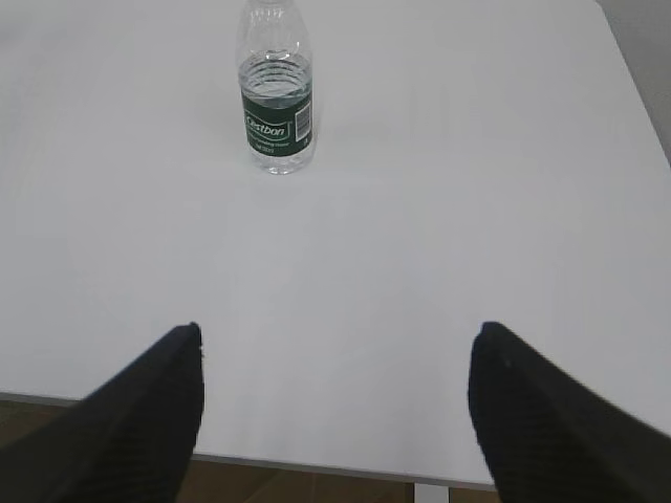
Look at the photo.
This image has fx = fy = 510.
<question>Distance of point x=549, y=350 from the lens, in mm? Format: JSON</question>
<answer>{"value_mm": 369}</answer>
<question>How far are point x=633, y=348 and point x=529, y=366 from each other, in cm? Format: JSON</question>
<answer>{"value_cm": 33.6}</answer>
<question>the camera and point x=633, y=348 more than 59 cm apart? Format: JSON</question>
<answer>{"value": false}</answer>
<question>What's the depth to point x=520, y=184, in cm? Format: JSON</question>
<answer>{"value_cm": 46.5}</answer>
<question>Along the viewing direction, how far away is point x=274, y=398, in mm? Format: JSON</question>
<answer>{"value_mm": 342}</answer>
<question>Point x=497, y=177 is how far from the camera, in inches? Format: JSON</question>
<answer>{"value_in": 18.5}</answer>
